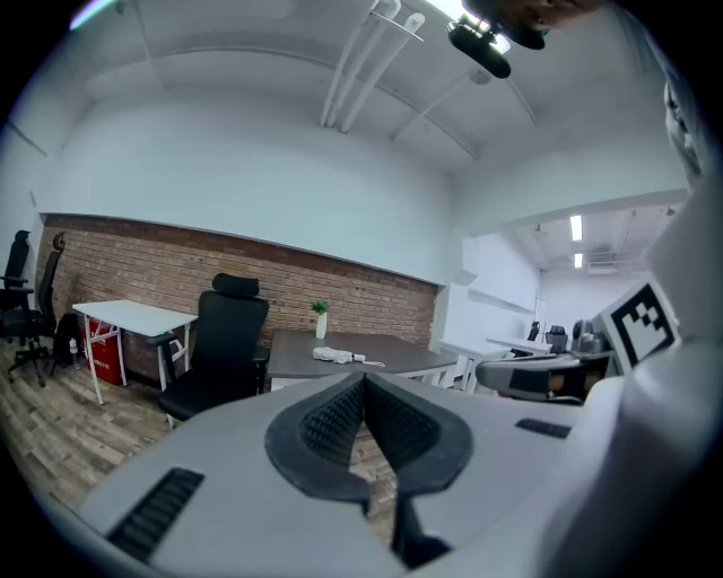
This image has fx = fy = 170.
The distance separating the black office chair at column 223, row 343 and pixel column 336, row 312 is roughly ninety-five centimetres.
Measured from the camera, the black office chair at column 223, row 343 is ninety-six centimetres away.
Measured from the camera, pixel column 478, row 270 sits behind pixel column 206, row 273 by ninety-five centimetres.
